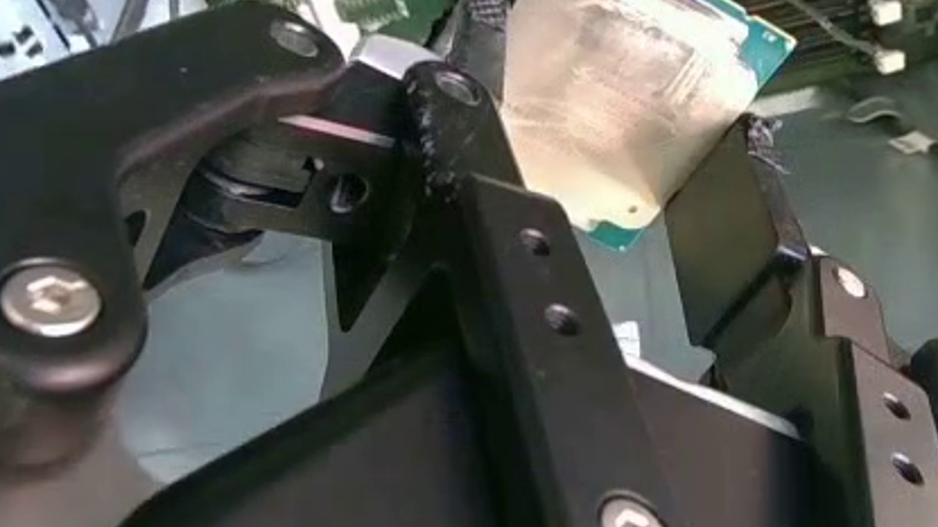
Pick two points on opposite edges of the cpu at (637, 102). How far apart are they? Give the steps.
Physical size ≈ 4.1 cm
Endpoints: (504, 21), (709, 146)
Size in the image = √((709 - 504)² + (146 - 21)²) = 240 px
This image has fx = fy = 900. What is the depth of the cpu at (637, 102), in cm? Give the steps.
Depth = focal length · physical size / size in the image = 900 · 4.1 / 240 = 15.4 cm
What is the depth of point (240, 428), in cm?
26.8
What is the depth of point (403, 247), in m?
0.10
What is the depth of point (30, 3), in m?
0.24
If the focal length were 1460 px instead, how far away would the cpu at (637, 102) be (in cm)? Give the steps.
Depth = focal length · physical size / size in the image = 1460 · 4.1 / 240 = 24.9 cm
